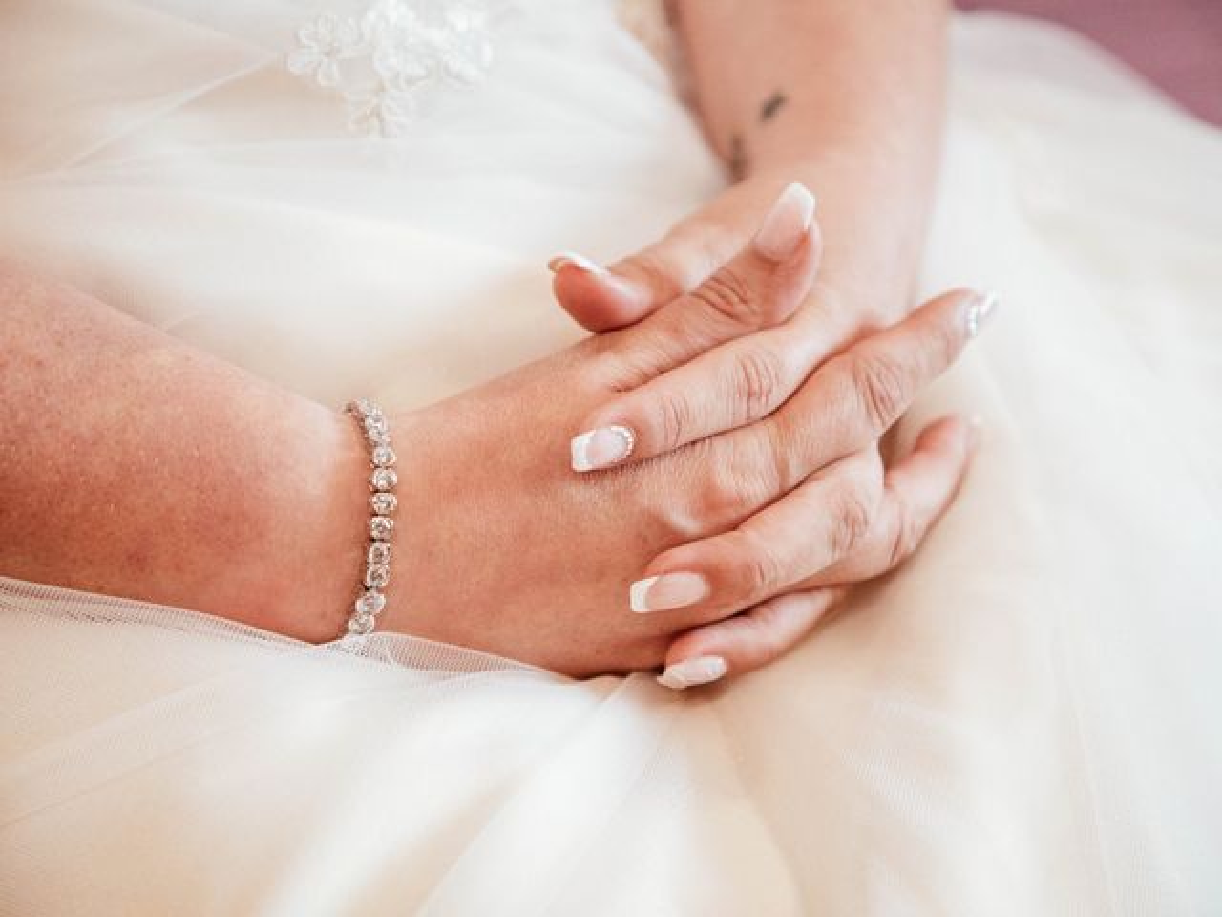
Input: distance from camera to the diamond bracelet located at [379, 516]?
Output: about 42.6 centimetres
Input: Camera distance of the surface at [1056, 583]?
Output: about 43.1 centimetres
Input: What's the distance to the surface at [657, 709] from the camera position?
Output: about 43.1 centimetres
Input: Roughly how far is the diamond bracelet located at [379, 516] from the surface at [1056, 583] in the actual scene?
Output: about 17.6 centimetres
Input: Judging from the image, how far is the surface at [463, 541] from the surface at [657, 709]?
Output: about 6.7 centimetres
